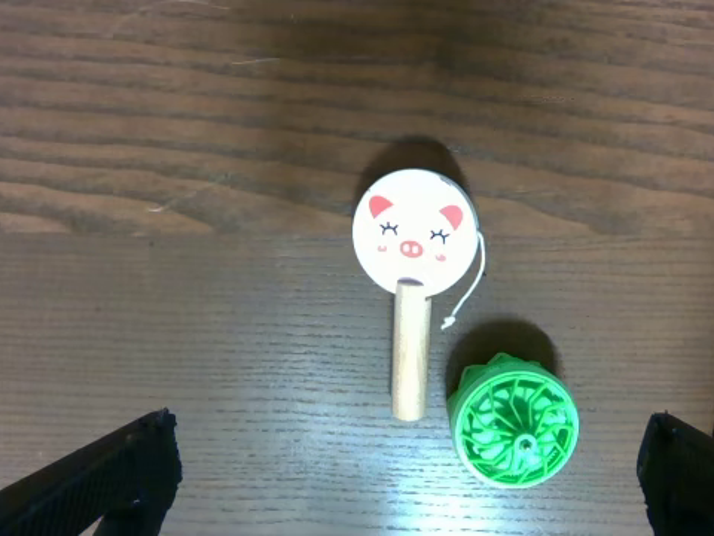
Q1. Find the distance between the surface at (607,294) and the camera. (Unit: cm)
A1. Its depth is about 20.2 centimetres.

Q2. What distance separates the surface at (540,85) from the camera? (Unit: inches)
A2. Close to 7.6 inches.

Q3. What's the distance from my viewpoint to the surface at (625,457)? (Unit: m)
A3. 0.211 metres.

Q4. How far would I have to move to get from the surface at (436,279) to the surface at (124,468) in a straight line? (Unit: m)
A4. Roughly 0.128 metres in a straight line.

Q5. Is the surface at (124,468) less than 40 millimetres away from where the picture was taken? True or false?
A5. false

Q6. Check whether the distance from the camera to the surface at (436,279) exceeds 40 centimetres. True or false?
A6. false

